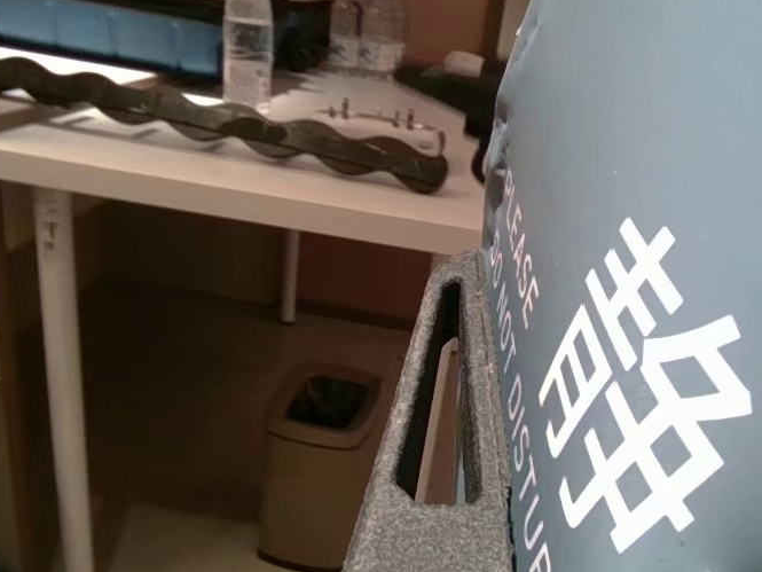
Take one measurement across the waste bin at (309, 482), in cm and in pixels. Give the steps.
True size ~ 35.7 cm
Endpoints: (290, 566), (337, 364)
Size in the image = sqrt((337 - 290)**2 + (566 - 364)**2) = 207 px
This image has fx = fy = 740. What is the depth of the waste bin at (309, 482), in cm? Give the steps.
Depth = focal length * true size / size in the image = 740 * 35.7 / 207 = 127.6 cm
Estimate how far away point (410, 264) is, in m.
2.073
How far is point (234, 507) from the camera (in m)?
1.399
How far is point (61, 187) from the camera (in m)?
0.794
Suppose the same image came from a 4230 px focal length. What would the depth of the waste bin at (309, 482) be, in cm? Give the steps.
Depth = focal length * true size / size in the image = 4230 * 35.7 / 207 = 729.5 cm
